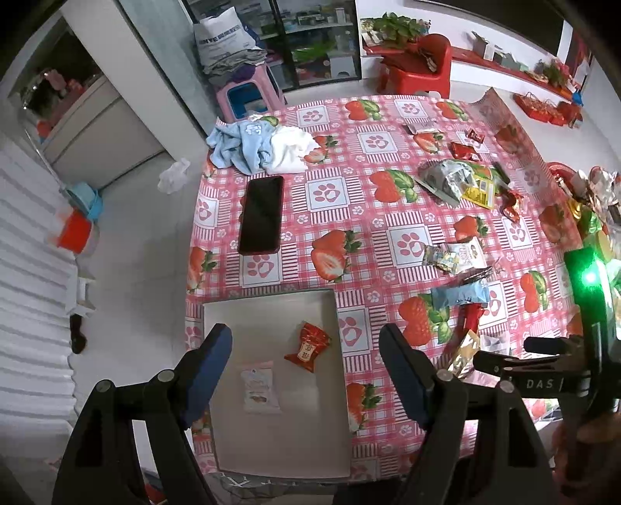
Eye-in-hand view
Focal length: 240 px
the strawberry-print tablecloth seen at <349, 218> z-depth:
40.0 centimetres
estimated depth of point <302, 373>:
32.6 centimetres
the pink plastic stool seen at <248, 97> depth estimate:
107.1 centimetres
